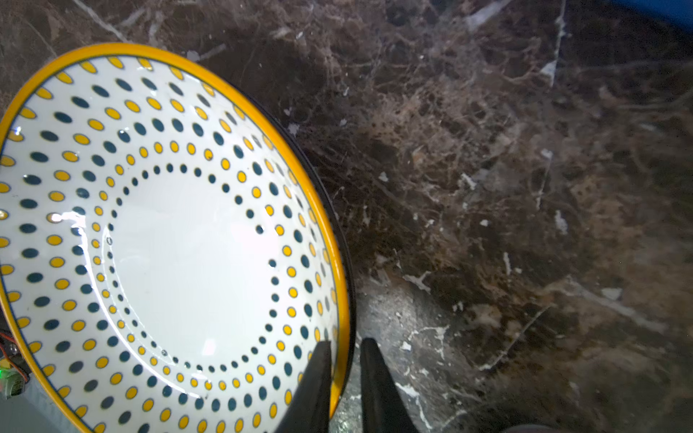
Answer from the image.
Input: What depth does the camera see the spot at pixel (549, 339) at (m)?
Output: 0.115 m.
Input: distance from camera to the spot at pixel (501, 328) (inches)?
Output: 4.7 in.
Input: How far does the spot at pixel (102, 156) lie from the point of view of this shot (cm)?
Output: 13.6 cm.
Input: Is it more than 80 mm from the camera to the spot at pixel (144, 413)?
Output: Yes.
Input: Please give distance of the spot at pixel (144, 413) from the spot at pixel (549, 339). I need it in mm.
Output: 232 mm.
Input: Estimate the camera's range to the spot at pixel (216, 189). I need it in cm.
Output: 12.7 cm.
